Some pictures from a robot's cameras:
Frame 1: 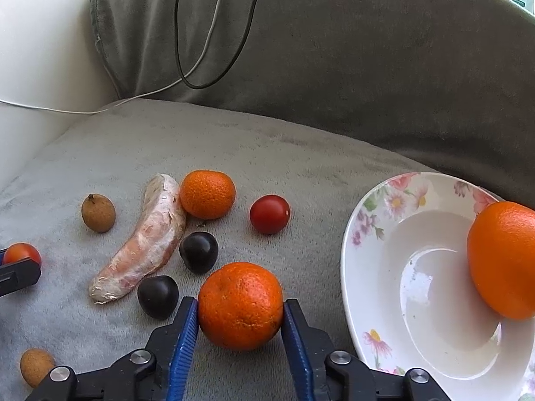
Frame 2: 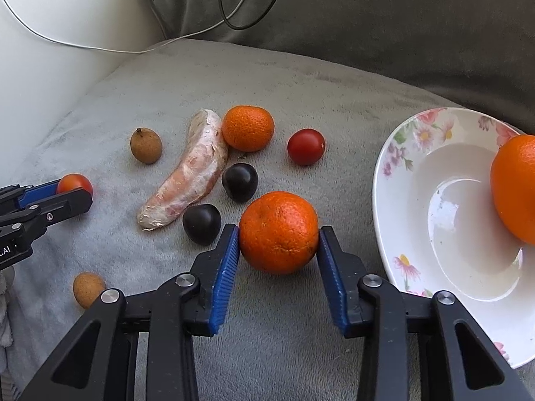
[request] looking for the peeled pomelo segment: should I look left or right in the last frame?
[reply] left
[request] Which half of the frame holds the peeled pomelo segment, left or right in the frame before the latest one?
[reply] left
